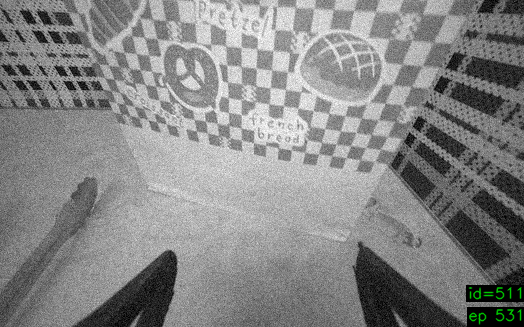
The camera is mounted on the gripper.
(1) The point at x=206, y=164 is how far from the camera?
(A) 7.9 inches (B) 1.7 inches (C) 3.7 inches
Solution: (A) 7.9 inches
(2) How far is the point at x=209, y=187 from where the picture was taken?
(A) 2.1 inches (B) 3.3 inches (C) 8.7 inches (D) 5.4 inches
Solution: (C) 8.7 inches
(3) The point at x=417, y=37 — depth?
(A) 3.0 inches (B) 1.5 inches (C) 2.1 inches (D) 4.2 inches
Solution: (D) 4.2 inches
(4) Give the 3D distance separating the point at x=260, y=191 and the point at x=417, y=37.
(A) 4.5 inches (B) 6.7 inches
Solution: (B) 6.7 inches
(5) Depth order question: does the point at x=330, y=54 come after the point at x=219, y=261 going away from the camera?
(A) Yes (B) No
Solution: (B) No
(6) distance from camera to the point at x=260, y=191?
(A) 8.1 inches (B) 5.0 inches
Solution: (A) 8.1 inches
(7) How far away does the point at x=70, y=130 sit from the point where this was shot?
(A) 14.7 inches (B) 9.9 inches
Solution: (A) 14.7 inches
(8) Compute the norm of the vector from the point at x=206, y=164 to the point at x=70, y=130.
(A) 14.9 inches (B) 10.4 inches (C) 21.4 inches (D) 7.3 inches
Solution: (A) 14.9 inches
